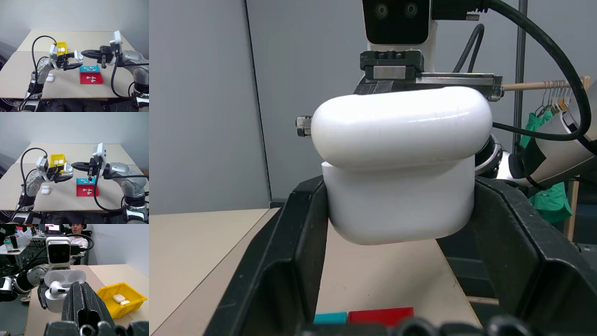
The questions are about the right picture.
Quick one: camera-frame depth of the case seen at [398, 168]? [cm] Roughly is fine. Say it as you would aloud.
Eight centimetres.
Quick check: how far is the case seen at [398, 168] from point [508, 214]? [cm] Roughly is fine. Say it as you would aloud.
Three centimetres.
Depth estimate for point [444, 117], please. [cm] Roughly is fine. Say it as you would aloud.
Seven centimetres.
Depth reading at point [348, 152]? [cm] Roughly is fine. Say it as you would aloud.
Eight centimetres.
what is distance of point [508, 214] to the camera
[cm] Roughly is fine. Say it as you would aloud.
Seven centimetres.
